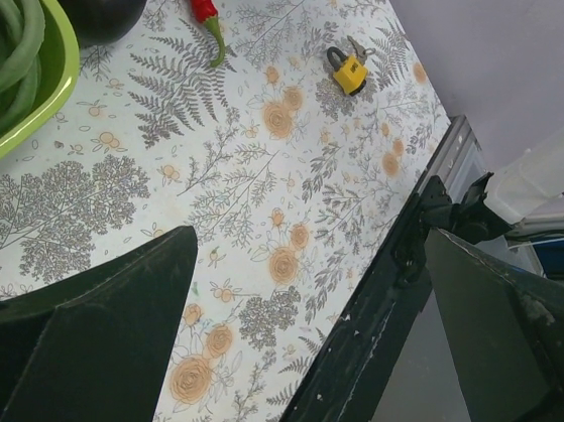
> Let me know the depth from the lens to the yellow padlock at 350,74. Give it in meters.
0.540 m
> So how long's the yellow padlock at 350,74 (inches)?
2.8 in
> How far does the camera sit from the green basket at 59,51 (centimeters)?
25.6 cm
